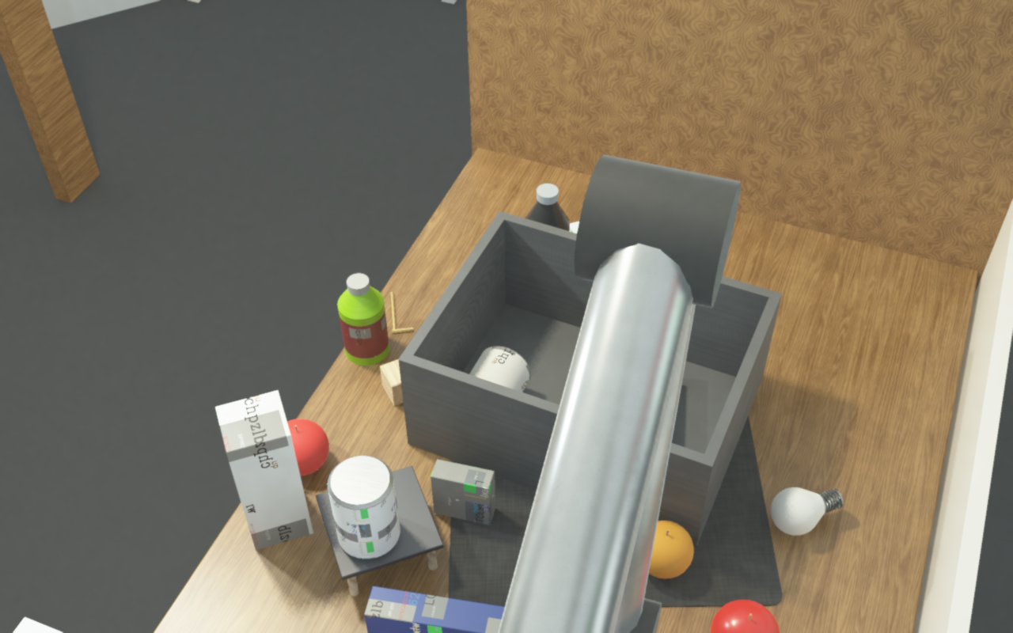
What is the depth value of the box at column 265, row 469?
approximately 1.35 meters

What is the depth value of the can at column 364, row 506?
approximately 1.29 meters

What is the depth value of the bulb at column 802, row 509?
approximately 1.42 meters

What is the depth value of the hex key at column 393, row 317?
approximately 1.72 meters

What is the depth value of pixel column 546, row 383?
approximately 1.63 meters

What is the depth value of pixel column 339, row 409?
approximately 1.60 meters

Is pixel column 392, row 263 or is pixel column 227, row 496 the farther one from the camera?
pixel column 392, row 263

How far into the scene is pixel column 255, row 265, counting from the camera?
approximately 2.74 meters

